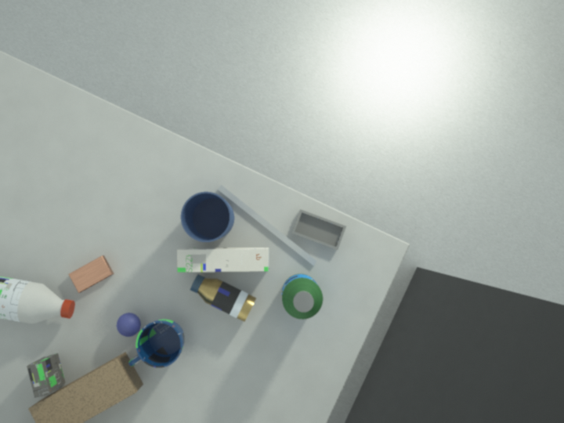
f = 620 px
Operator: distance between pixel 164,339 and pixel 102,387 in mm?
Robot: 124 millimetres.
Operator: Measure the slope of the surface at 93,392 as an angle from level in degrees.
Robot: 0 degrees.
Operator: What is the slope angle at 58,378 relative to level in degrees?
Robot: 90 degrees.
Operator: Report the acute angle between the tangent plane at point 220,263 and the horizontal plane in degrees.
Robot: 0 degrees.
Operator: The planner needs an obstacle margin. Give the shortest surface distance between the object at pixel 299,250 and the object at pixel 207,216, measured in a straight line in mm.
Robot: 7 millimetres.
